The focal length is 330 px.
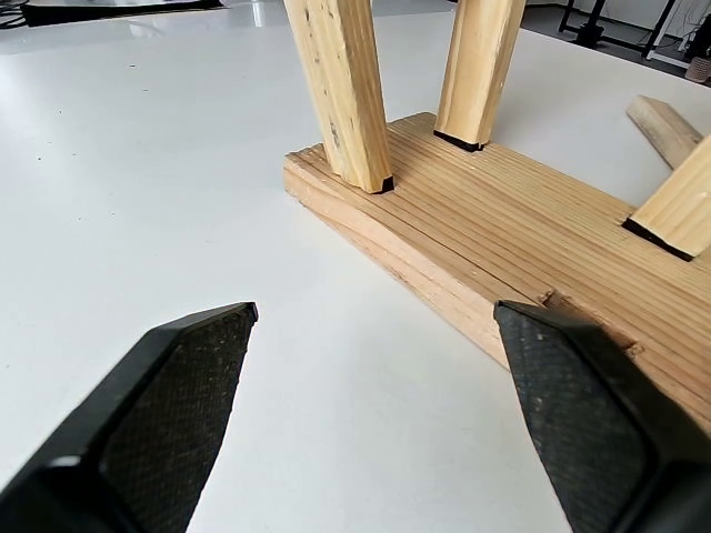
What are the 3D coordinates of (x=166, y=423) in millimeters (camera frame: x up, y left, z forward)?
(-24, 35, 59)

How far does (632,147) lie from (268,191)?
1.124 ft

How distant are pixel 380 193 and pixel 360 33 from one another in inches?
3.02

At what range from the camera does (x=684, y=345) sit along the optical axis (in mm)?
141

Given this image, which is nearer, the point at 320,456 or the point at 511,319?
the point at 511,319

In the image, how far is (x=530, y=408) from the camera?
0.258 ft

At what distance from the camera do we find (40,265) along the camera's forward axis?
0.178 meters

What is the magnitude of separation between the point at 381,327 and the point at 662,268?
0.487 feet

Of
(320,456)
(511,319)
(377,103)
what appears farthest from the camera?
(377,103)

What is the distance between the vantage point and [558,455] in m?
0.067

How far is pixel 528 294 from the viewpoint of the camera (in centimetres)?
15.2

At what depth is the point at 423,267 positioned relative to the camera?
16.9 centimetres

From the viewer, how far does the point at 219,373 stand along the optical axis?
0.079m

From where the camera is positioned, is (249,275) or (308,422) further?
(249,275)

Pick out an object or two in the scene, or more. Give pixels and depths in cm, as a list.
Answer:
- board (532, 245): 17.8 cm

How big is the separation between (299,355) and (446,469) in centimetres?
7.5

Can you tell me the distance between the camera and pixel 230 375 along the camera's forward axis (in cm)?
8.4

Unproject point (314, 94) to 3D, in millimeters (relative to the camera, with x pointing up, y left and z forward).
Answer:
(102, 27, 179)
